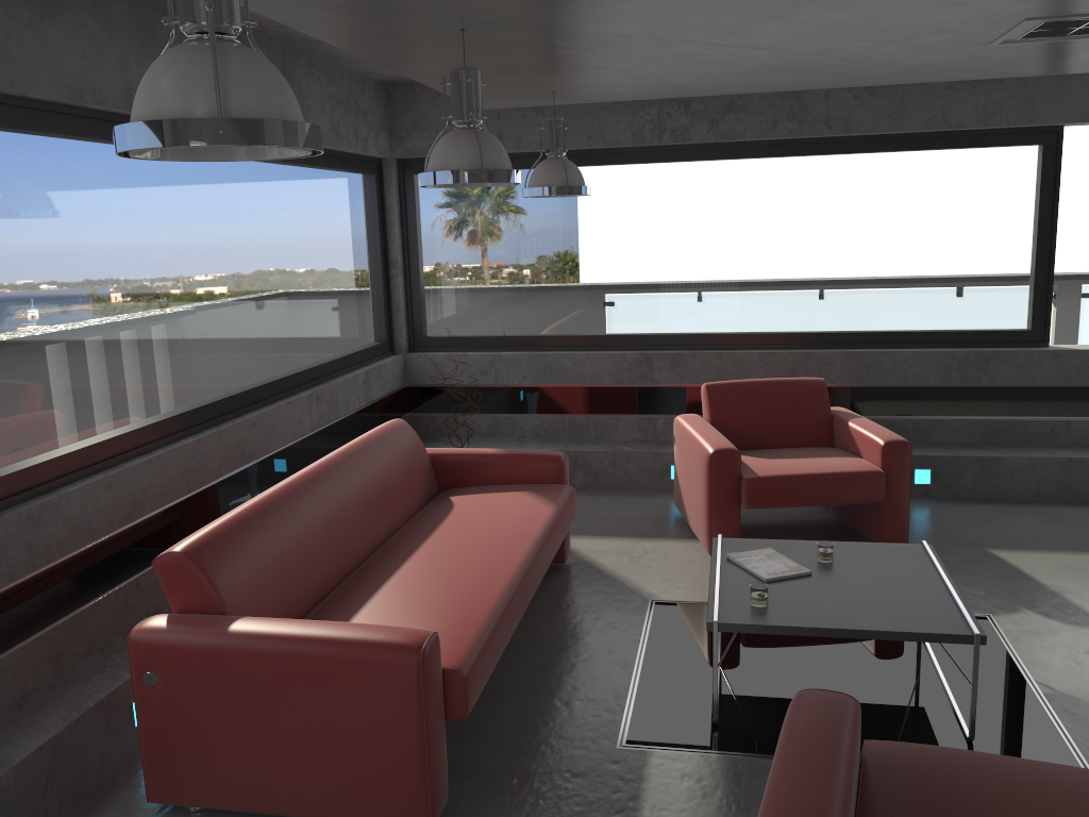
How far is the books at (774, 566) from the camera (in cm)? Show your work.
Edges: (727, 555), (811, 572)
Actual size ≈ 37.6 cm
Size in pixels = √((811 - 727)² + (572 - 555)²) = 86 px
Focal length ≈ 940 px
Depth = focal length × actual size / size in pixels = 940 × 37.6 / 86 = 411.0 cm
